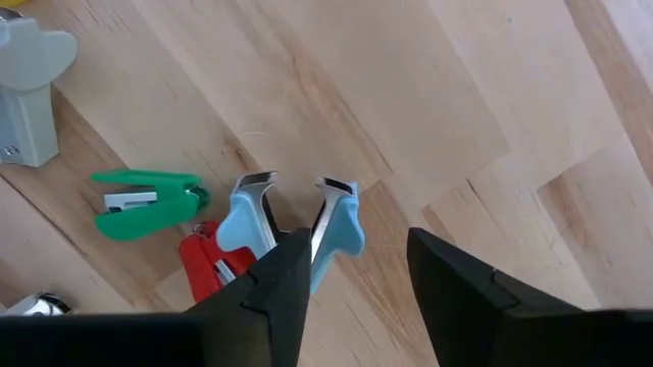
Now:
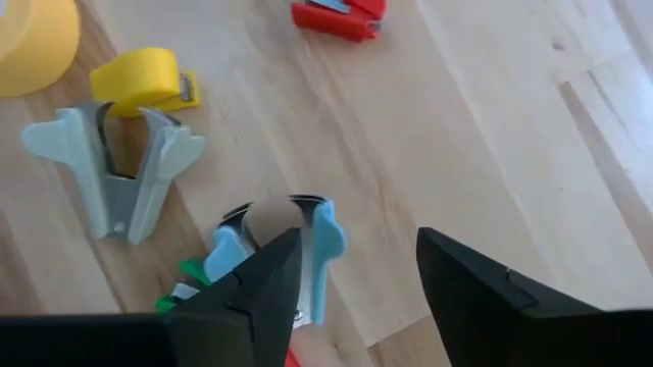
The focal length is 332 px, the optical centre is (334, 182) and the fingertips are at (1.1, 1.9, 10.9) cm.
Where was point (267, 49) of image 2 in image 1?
out of view
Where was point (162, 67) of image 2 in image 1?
out of view
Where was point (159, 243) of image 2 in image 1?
[68, 160]
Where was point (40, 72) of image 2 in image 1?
out of view
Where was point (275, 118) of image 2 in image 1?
out of view
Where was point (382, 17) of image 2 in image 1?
out of view
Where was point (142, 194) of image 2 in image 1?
[12, 110]
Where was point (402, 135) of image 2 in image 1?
out of view
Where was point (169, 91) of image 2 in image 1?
out of view
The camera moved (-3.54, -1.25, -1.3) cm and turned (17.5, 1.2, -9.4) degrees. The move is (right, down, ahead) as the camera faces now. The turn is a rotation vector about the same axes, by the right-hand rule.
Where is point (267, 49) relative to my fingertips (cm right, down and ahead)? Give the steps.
In image 1: out of view, so can't triangulate
Depth by eye ≈ 15.3 cm
Right of the camera = (x - centre x) × depth / focal length = (267 - 334) × 15.3 / 332 = -3.1 cm
Down from the camera = (y - centre y) × depth / focal length = (49 - 182) × 15.3 / 332 = -6.1 cm
Offset = (right, down, depth) - fingertips = (-3.1, -6.1, 15.3) - (1.1, 1.9, 10.9) = (-4.2, -8.0, 4.4) cm
Would closing now pinch that exact spot? no
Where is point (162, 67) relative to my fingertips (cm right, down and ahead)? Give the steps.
In image 1: out of view, so can't triangulate
Depth by eye ≈ 12.6 cm
Right of the camera = (x - centre x) × depth / focal length = (162 - 334) × 12.6 / 332 = -6.5 cm
Down from the camera = (y - centre y) × depth / focal length = (67 - 182) × 12.6 / 332 = -4.4 cm
Offset = (right, down, depth) - fingertips = (-6.5, -4.4, 12.6) - (1.1, 1.9, 10.9) = (-7.6, -6.3, 1.7) cm
Would closing now pinch that exact spot? no
